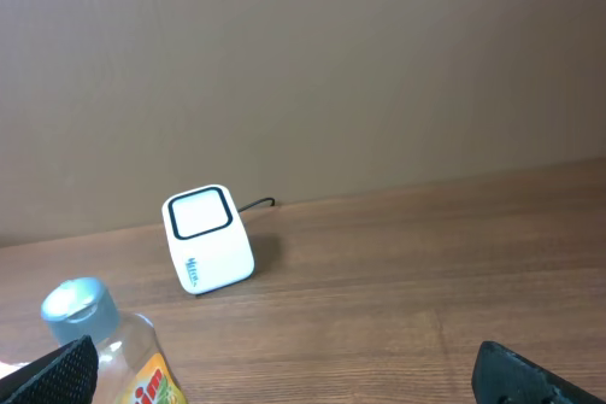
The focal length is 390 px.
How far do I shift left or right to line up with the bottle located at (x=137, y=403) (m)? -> 0.08 m left
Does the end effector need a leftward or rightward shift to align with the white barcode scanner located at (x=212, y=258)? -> left
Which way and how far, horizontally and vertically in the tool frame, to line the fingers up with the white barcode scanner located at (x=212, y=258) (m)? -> 0.09 m left; 0.16 m down
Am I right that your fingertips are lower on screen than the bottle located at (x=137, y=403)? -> no
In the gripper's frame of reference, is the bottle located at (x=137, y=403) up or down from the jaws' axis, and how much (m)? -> 0.11 m down
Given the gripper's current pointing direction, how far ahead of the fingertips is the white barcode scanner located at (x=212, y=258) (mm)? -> 316 mm
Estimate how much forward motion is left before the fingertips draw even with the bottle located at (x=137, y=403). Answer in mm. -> 74 mm
